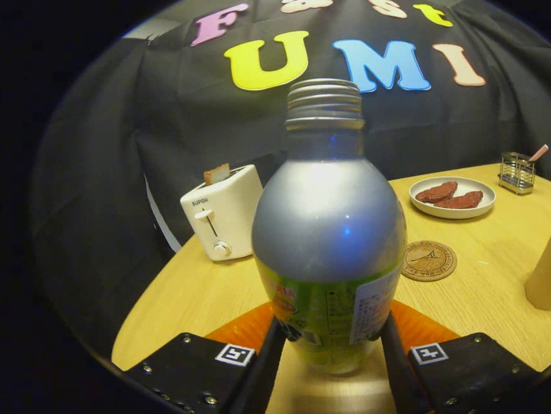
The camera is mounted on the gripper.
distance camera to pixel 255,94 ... 0.613 m
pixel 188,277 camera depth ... 0.374 m
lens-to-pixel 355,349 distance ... 0.088 m
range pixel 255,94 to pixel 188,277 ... 0.636 m
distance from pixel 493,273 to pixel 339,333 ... 0.246 m
